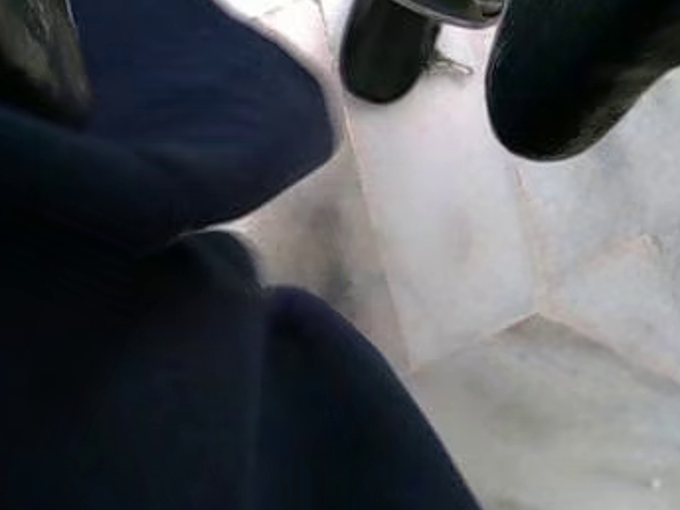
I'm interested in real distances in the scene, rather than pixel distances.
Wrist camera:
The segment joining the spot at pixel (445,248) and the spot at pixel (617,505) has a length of 227 mm.
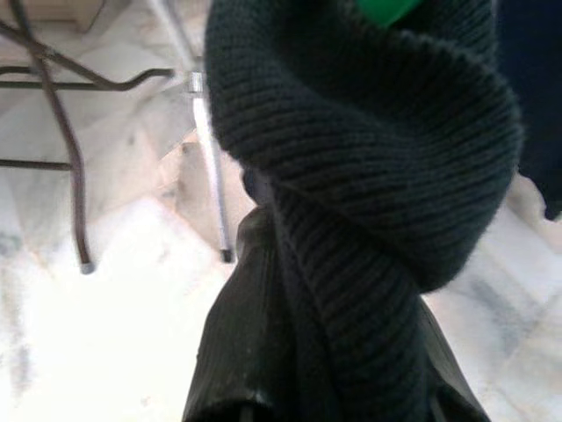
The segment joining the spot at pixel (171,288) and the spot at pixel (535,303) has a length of 701 mm.
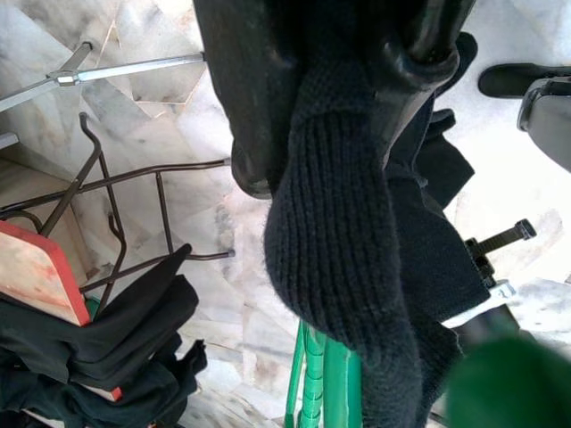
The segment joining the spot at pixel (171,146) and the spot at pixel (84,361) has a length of 668 mm.
